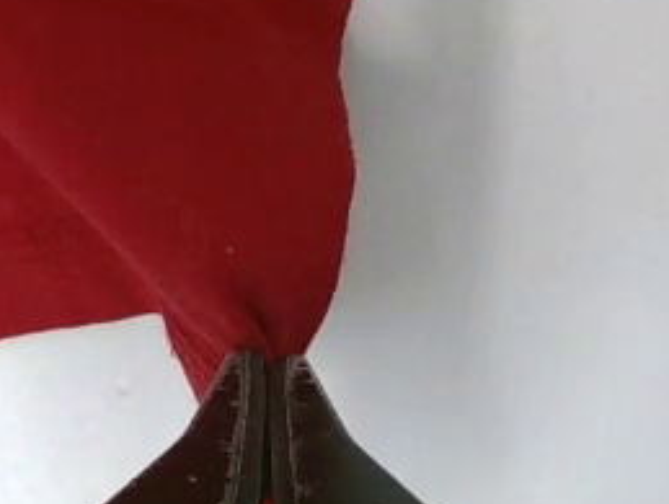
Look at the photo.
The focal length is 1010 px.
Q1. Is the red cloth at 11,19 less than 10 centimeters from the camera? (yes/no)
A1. No

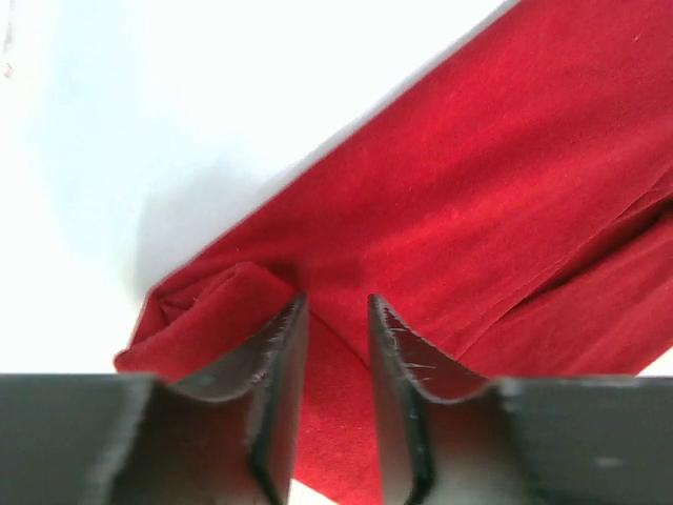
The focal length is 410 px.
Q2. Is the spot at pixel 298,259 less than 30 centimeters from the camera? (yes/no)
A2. Yes

